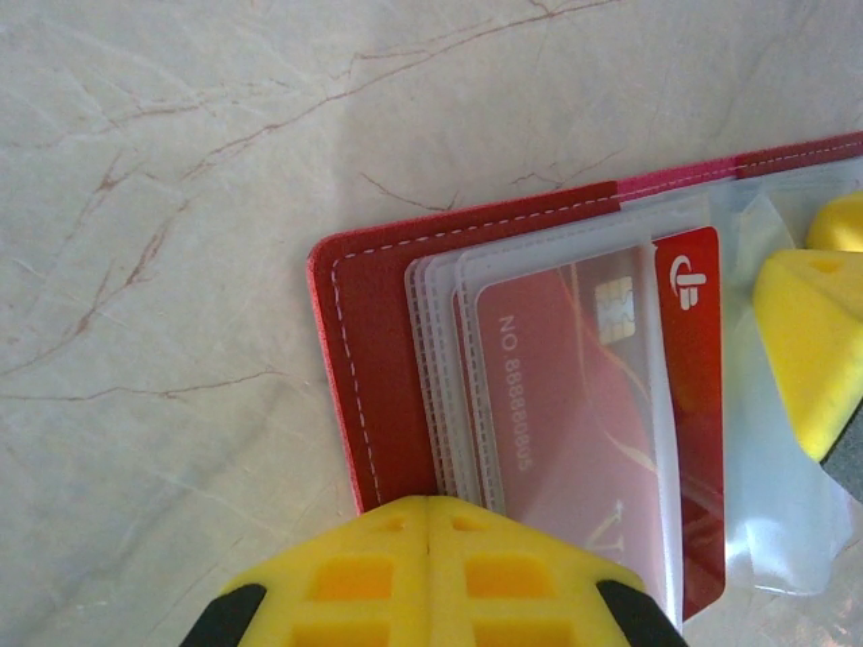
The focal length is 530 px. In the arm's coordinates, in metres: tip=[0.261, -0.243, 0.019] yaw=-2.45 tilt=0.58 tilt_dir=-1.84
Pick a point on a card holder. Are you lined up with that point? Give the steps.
Card holder: at (353, 365)
Spot straight below the gripper: (417, 514)
Error right in the image ≈ -0.013 m
Error up in the image ≈ 0.030 m
Image right, in the arm's axes = (cos(yaw), sin(yaw)) = (cos(-2.45), sin(-2.45)) = (-0.770, -0.638)
Image up, in the arm's axes = (-sin(yaw), cos(yaw)) = (0.638, -0.770)
Move = error right · image right + error up · image up = -0.013 · (-0.770, -0.638) + 0.030 · (0.638, -0.770) = (0.029, -0.015) m
Target = tip + move = (0.261, -0.243) + (0.029, -0.015) = (0.290, -0.258) m
Length of the move = √(0.029² + (-0.015)²) = 0.033 m
Lined up (within 0.02 m)? 0.033 ≥ 0.02, so no
